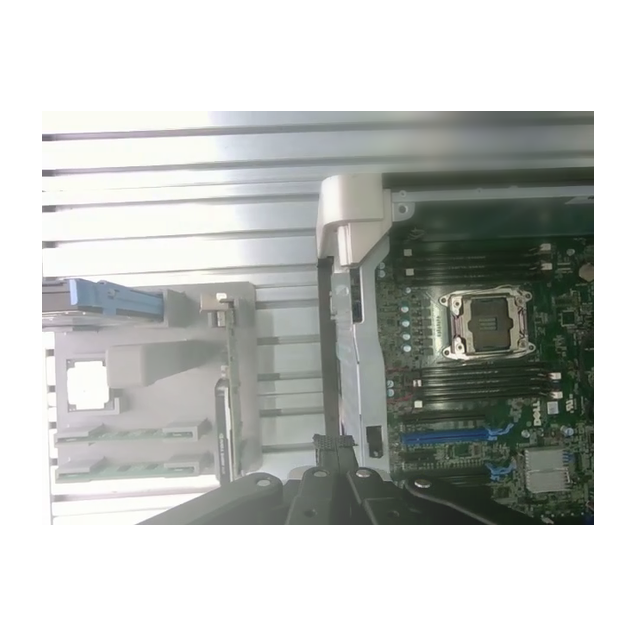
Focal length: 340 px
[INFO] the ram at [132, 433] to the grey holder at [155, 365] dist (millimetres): 155
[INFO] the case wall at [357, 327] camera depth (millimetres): 227
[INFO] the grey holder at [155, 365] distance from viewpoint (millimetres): 250
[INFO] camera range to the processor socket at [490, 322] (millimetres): 363
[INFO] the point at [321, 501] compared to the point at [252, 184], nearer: point at [321, 501]
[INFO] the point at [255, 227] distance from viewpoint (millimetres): 380
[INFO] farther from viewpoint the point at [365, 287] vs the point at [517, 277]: point at [517, 277]
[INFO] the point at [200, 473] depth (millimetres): 346
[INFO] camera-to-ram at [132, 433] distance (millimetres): 355
